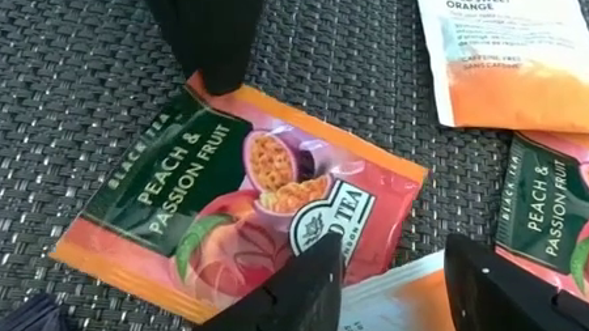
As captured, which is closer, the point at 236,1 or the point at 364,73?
the point at 236,1

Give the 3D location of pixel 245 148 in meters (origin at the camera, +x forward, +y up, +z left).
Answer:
(0.117, 0.005, 0.013)

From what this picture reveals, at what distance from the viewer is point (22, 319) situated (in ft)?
0.31

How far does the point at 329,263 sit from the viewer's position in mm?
86

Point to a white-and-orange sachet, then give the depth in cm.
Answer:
(394, 330), 9.8 cm

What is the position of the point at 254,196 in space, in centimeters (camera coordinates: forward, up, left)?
(11.1, -0.8, 1.0)

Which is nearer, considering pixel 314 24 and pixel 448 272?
pixel 448 272

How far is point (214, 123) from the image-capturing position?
12.0cm

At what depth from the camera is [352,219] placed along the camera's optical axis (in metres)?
0.11

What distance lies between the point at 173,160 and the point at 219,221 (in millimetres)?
21

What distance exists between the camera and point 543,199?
0.394 feet

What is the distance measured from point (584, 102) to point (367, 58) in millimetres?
75

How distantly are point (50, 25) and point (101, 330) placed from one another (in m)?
0.09

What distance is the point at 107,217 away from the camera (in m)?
0.11

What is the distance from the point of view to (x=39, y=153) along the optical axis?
0.11 meters

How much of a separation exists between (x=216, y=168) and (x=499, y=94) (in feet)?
0.30

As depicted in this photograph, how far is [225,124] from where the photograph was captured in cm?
12.0

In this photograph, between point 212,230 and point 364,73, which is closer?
point 212,230

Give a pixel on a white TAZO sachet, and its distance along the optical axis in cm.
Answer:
(511, 45), 13.9 cm
